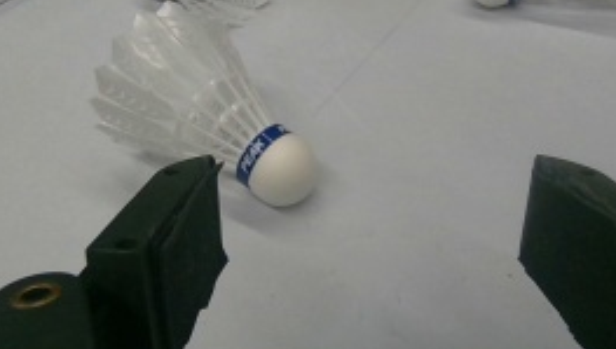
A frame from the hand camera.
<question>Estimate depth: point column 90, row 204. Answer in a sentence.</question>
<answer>The camera is separated from point column 90, row 204 by 0.201 metres.</answer>
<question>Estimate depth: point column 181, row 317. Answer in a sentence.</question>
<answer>The camera is separated from point column 181, row 317 by 0.077 metres.</answer>
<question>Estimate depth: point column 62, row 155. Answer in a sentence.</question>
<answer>The camera is separated from point column 62, row 155 by 0.225 metres.</answer>
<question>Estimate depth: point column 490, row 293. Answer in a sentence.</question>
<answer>The camera is separated from point column 490, row 293 by 0.152 metres.</answer>
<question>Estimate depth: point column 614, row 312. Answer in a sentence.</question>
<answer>The camera is separated from point column 614, row 312 by 0.071 metres.</answer>
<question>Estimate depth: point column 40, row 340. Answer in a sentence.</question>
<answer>The camera is separated from point column 40, row 340 by 0.059 metres.</answer>
